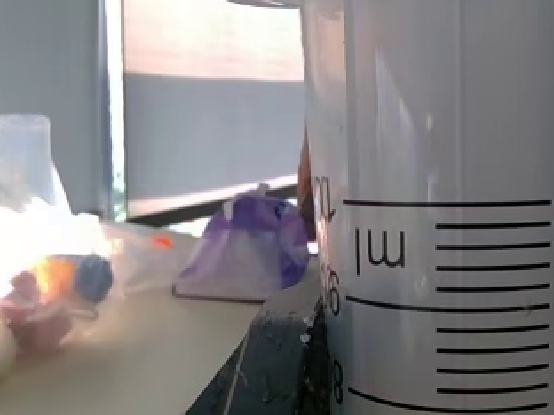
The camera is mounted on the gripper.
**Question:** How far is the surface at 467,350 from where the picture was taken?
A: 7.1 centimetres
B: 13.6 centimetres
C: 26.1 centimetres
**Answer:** A

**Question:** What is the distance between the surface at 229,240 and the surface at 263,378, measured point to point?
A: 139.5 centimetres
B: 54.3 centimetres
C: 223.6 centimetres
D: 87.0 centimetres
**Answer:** B

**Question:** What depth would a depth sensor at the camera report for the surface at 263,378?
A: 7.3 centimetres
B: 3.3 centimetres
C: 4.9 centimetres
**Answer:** A

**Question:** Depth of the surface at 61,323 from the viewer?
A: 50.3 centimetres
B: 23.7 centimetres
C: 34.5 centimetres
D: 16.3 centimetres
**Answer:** A

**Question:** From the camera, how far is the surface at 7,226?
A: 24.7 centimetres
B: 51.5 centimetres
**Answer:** B

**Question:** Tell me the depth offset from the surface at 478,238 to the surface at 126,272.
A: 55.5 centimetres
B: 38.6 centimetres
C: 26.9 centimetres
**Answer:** A

